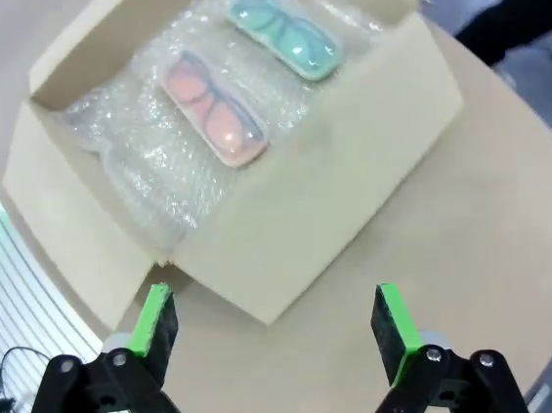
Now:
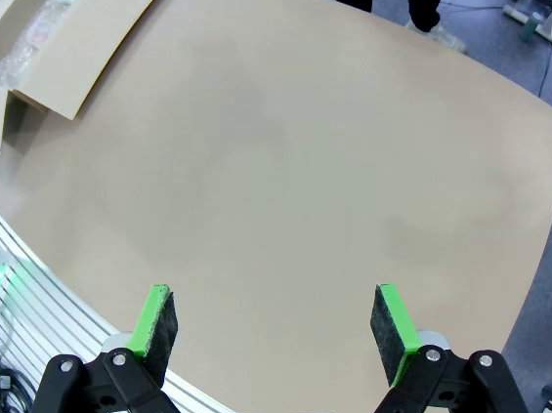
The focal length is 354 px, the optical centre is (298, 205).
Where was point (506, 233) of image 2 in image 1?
[535, 324]
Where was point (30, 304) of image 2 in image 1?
[3, 283]
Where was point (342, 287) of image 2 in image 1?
[365, 353]
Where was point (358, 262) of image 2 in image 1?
hidden
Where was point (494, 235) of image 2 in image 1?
[525, 325]
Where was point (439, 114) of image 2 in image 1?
[507, 183]
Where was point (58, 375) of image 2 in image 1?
on the gripper
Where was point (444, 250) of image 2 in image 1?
[475, 332]
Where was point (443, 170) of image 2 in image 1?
[497, 247]
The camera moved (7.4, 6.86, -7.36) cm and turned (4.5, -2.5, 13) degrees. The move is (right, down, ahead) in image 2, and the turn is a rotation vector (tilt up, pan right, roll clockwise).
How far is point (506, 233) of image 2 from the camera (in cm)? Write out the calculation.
Same point in image 1: (535, 324)
Lens distortion: too large to triangulate
Depth by eye ≈ 41.3 cm
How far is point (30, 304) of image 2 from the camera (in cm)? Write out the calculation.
Same point in image 1: (3, 283)
Lens distortion: too large to triangulate
Depth by eye ≈ 44.7 cm
